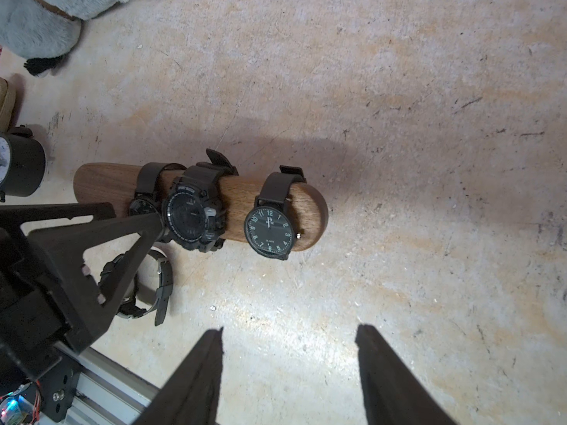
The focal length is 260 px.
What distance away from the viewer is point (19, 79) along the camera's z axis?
438 millimetres

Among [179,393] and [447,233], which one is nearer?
[179,393]

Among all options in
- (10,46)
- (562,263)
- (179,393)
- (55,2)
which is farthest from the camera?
(10,46)

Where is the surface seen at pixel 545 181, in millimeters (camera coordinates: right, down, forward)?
(223, -25, 217)

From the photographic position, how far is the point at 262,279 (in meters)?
0.288

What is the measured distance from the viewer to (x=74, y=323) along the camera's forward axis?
0.151 m

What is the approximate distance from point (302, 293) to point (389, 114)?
0.632 ft

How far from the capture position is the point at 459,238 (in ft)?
0.768

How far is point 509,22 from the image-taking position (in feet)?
0.756

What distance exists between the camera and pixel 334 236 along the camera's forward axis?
0.268 meters

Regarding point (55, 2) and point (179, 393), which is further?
point (55, 2)

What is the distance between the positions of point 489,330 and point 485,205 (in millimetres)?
101

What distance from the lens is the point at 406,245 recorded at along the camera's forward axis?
0.247m

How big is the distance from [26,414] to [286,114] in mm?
507

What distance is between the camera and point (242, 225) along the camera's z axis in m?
0.209

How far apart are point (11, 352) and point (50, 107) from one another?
0.425 metres

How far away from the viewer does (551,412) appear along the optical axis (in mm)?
210

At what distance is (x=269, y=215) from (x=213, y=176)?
5.5 centimetres

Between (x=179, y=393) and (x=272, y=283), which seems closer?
(x=179, y=393)

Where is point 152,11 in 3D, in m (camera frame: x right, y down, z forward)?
(-0.186, -0.266, 0.360)

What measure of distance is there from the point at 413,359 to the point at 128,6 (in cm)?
55.2

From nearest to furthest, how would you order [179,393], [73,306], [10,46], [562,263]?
[179,393] < [73,306] < [562,263] < [10,46]

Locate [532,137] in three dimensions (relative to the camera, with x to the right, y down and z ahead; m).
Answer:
(0.218, -0.061, 0.221)
